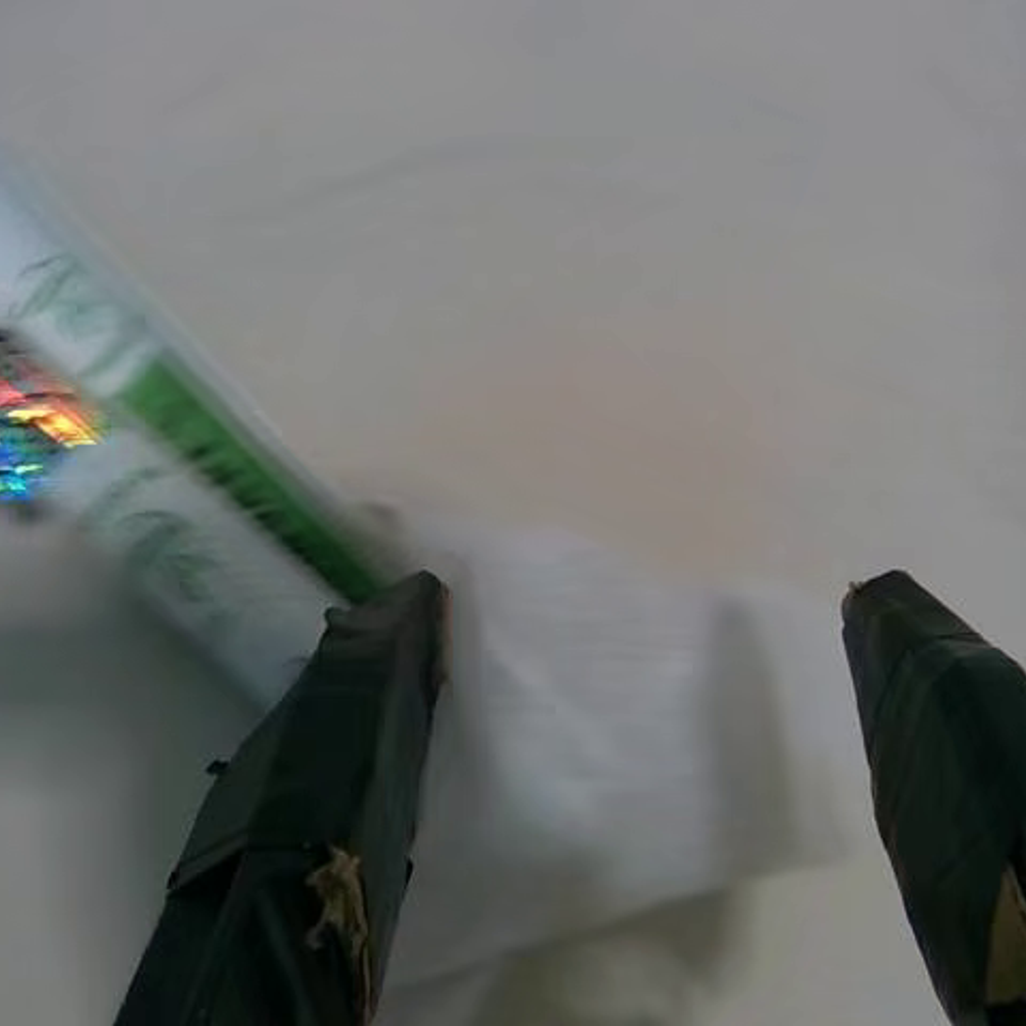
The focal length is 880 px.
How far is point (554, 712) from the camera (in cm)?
11.4
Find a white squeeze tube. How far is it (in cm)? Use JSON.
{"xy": [54, 394], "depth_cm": 11.1}
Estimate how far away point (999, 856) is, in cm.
6.7
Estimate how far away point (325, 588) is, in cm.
11.3
